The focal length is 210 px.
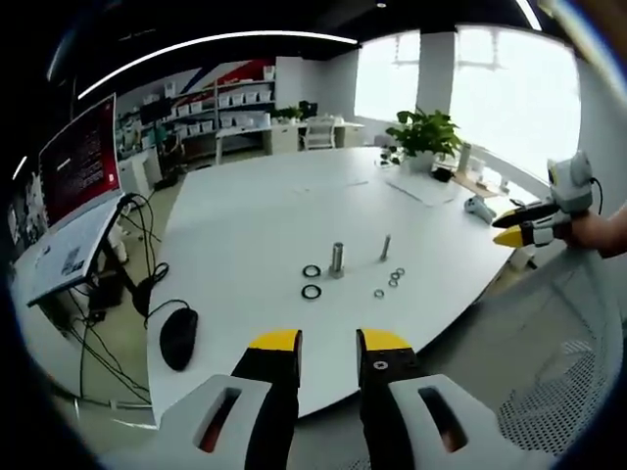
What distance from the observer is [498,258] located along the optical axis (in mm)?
437

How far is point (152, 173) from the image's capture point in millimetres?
2651

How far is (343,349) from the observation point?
0.272 metres

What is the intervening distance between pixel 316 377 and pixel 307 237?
320 millimetres

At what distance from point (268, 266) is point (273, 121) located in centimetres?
363.7

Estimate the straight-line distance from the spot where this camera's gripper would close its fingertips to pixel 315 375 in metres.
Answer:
0.178

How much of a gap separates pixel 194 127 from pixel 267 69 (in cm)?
246.9

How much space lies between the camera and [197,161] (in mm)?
4109

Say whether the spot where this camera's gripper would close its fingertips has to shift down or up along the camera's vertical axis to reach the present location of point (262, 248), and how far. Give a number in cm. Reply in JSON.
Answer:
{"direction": "up", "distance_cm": 2.7}

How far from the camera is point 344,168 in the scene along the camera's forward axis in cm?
93.4

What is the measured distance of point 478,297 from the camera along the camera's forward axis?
1.131 ft

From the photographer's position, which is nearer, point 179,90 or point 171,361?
point 171,361

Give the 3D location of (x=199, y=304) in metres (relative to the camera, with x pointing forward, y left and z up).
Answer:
(0.314, 0.229, -0.121)

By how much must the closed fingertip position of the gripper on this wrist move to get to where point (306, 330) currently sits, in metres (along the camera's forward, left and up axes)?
(0.172, 0.027, -0.092)

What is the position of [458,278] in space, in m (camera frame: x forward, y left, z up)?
(0.384, -0.296, -0.091)

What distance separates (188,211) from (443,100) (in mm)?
3124

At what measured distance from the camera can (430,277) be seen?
38.9 centimetres

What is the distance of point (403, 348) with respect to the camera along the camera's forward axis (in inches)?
3.26

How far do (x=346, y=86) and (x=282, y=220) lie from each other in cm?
514.3

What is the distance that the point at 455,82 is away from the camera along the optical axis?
5.758 feet

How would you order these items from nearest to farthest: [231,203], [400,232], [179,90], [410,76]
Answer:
[400,232], [231,203], [410,76], [179,90]

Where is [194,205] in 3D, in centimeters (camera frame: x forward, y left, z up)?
(62.0, 46.0, 11.5)

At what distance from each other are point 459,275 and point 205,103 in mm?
5900

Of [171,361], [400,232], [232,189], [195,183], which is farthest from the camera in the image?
[195,183]

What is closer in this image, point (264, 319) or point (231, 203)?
point (264, 319)

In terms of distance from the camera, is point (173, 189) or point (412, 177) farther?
point (173, 189)

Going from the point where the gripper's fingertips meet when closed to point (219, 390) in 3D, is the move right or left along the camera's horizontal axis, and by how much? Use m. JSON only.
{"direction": "left", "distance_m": 0.033}
